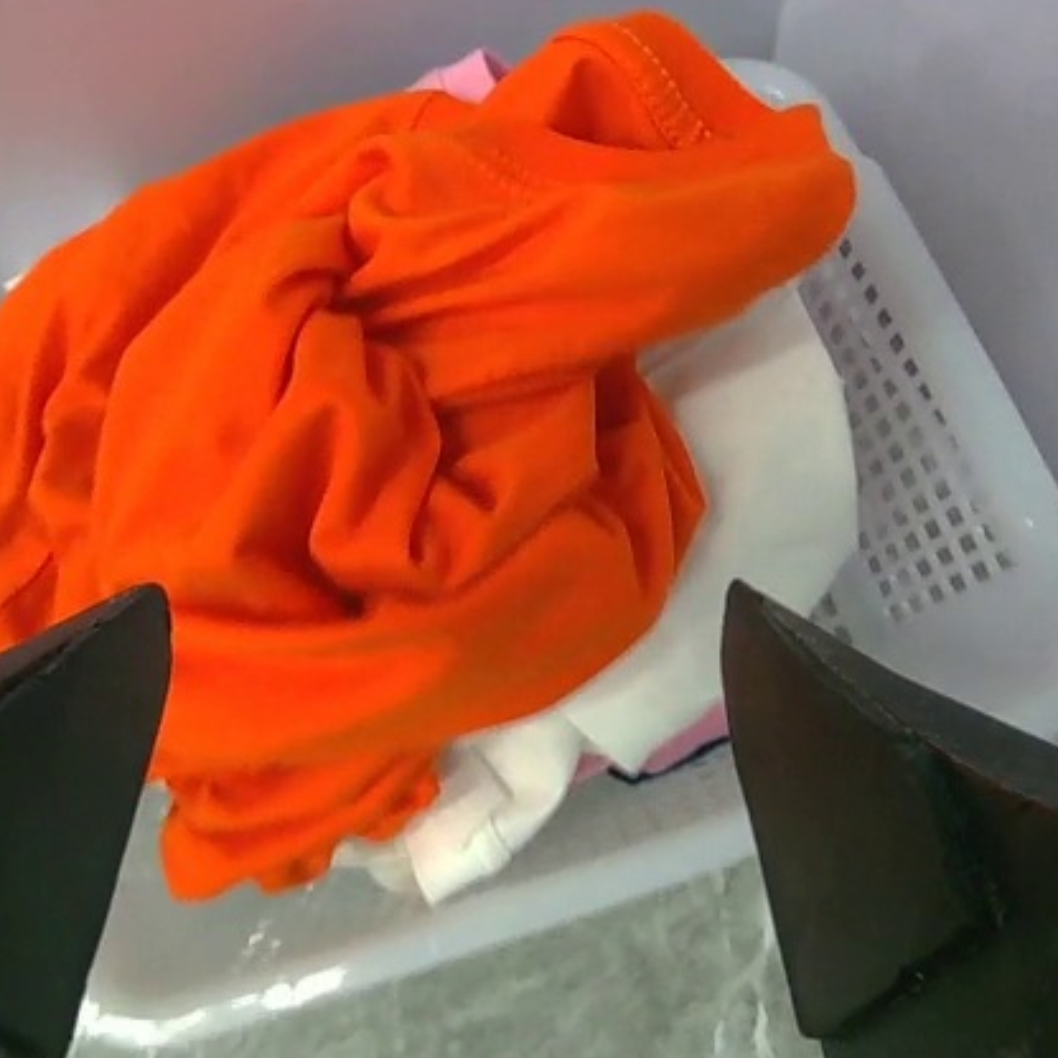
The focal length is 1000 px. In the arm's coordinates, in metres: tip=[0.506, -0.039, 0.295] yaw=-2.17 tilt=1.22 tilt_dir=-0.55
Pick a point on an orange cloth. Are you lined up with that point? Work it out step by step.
Orange cloth: at (321, 390)
Where the gripper would land if lowered straight down: (508, 696)
Gap right in the picture ~ -0.035 m
Gap up in the picture ~ 0.058 m
Picture right, in the arm's axes = (cos(yaw), sin(yaw)) = (cos(-2.17), sin(-2.17)) = (-0.564, -0.826)
Picture up, in the arm's axes = (-sin(yaw), cos(yaw)) = (0.826, -0.564)
Move = gap right * picture right + gap up * picture up = -0.035 * (-0.564, -0.826) + 0.058 * (0.826, -0.564) = (0.068, -0.004) m
New position = tip + move = (0.506, -0.039) + (0.068, -0.004) = (0.574, -0.043) m
Distance to move = sqrt(0.068**2 + (-0.004)**2) = 0.068 m
Lined up (within 0.02 m)? 0.068 >= 0.02, so no
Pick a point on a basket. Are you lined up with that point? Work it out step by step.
Basket: at (967, 586)
Where the gripper would land if lowered straight down: (508, 696)
Gap right in the picture ~ 0.148 m
Gap up in the picture ~ 0.050 m
Picture right, in the arm's axes = (cos(yaw), sin(yaw)) = (cos(-2.17), sin(-2.17)) = (-0.564, -0.826)
Picture up, in the arm's axes = (-sin(yaw), cos(yaw)) = (0.826, -0.564)
Move = gap right * picture right + gap up * picture up = 0.148 * (-0.564, -0.826) + 0.050 * (0.826, -0.564) = (-0.042, -0.150) m
New position = tip + move = (0.506, -0.039) + (-0.042, -0.150) = (0.464, -0.189) m
Distance to move = sqrt((-0.042)**2 + (-0.150)**2) = 0.156 m
Lined up (within 0.02 m)? 0.156 >= 0.02, so no
